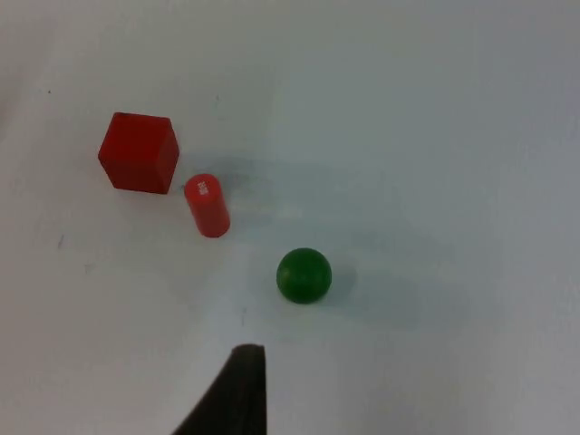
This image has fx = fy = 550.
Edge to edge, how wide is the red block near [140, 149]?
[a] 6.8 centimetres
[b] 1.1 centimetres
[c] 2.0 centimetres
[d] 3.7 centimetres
a
